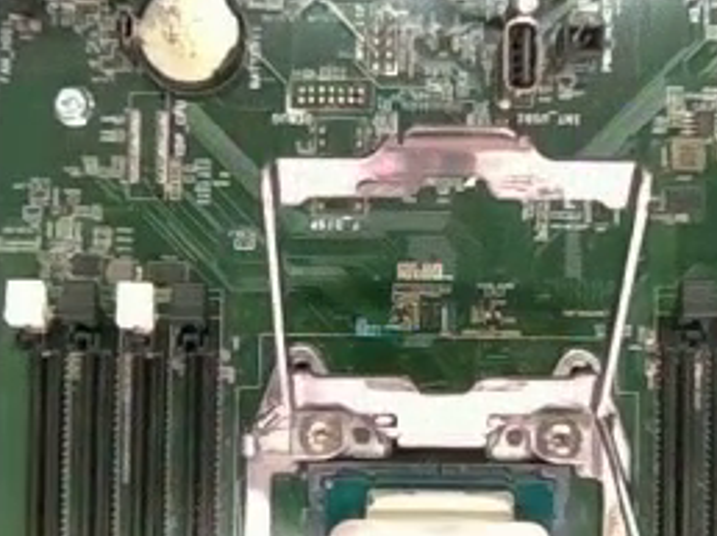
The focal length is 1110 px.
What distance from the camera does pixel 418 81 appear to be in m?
0.223

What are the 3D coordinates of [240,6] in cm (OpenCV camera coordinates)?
(-2.4, -5.3, 22.4)

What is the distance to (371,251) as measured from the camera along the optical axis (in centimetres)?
22.2

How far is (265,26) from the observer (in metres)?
0.224

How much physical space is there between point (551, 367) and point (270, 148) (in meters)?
0.071

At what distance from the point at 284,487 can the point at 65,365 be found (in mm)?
50

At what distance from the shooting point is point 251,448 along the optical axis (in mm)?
217

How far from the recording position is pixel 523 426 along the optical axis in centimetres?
21.4

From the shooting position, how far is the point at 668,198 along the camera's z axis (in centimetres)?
22.0

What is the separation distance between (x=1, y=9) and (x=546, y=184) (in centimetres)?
12.1

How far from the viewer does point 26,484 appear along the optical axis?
21.9 cm

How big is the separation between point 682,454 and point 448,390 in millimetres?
48

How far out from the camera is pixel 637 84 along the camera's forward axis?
0.727 ft

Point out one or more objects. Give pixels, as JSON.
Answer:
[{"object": "cpu cover", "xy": [451, 176]}]

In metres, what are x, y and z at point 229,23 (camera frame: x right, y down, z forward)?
(-0.025, -0.048, 0.218)
